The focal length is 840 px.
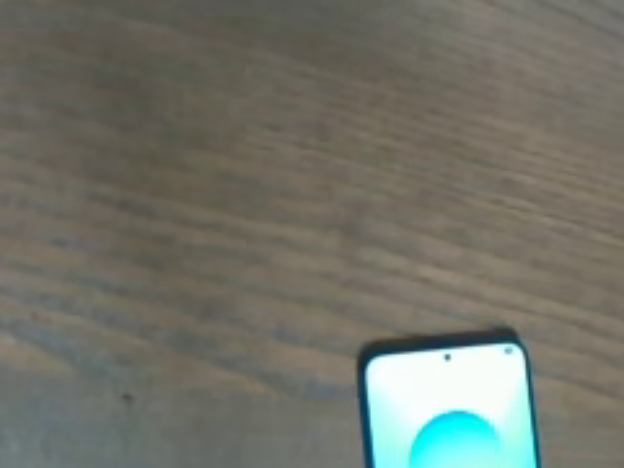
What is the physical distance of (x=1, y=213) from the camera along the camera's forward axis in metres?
0.34

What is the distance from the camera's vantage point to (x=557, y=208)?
383 millimetres

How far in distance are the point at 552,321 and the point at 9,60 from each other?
0.795ft

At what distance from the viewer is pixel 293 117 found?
1.197 ft

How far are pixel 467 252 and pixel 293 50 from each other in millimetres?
113

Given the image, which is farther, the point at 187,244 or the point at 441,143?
the point at 441,143

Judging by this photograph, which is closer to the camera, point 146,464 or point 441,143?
point 146,464

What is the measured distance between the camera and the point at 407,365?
0.35 m

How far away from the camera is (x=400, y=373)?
1.132 feet

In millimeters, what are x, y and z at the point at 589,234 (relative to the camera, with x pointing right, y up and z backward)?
(131, 1, -384)

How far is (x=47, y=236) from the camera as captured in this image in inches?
13.27

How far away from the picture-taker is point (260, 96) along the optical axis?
364 millimetres

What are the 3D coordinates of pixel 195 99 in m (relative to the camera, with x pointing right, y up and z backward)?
(-0.044, 0.053, -0.358)

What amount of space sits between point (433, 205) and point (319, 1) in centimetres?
10.1

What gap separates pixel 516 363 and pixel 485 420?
2.8cm

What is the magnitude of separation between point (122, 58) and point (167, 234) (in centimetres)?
7.1

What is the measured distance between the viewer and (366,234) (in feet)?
1.19

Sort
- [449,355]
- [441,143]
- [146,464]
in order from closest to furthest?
[146,464], [449,355], [441,143]

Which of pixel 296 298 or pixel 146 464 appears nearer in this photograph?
pixel 146 464

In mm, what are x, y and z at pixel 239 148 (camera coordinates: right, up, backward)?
(-27, 34, -358)

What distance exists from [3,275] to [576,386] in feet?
0.77

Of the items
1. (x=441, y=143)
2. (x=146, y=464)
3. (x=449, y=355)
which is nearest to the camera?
(x=146, y=464)

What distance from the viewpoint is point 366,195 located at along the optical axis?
1.198 feet
